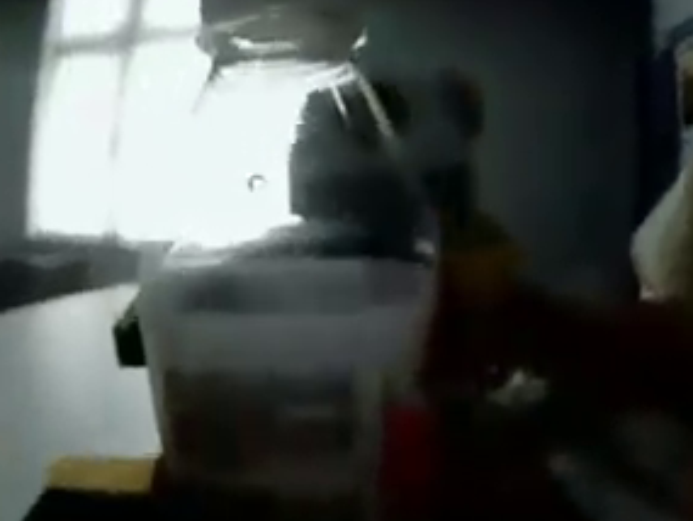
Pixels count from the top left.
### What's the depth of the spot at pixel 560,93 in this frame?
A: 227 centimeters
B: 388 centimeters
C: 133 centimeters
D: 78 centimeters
A

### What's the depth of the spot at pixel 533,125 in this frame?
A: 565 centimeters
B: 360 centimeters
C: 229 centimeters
C

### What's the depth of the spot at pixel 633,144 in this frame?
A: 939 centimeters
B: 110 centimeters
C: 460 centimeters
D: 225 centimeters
D

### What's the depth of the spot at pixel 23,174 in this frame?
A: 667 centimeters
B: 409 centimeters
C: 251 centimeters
C

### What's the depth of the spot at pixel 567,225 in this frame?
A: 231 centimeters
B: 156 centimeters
A

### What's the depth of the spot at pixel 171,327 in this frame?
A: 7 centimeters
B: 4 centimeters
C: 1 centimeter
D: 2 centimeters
A

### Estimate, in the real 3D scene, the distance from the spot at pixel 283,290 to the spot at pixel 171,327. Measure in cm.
2 centimeters

